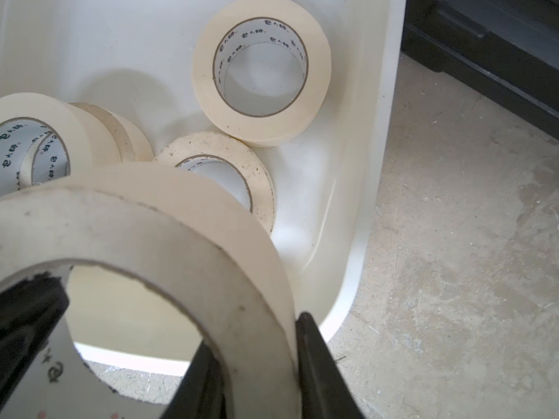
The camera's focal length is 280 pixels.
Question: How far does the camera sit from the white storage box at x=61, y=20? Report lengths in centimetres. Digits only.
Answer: 28.1

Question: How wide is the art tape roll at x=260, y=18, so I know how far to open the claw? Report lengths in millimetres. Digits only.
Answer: 117

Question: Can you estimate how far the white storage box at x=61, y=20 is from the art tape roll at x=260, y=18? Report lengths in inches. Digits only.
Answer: 8.3

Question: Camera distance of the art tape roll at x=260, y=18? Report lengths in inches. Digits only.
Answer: 9.2

